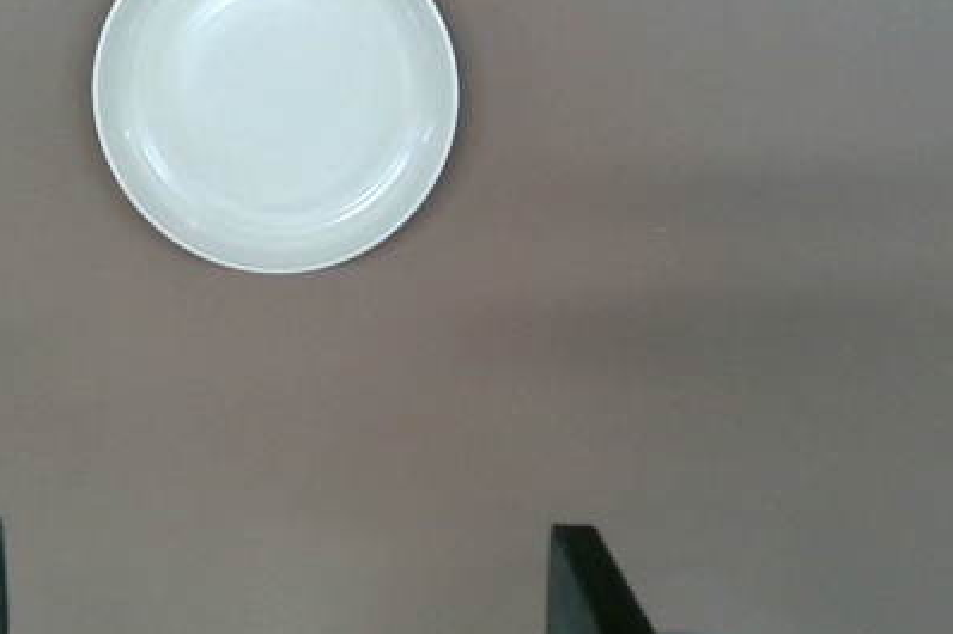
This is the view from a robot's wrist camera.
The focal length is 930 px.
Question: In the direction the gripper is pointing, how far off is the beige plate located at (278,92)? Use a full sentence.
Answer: Projected onto the approach axis, the distance from the fingertips to the beige plate located at (278,92) comes to 37.1 cm.

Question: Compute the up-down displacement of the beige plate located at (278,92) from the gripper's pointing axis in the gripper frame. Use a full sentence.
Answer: Viewed through the wrist-mounted camera, the beige plate located at (278,92) is displaced vertically from the gripper's boresight by 8.2 cm up.

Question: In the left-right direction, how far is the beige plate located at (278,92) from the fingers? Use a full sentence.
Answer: Measured left/right from the fingertips, the beige plate located at (278,92) sits 2.3 cm to the left.

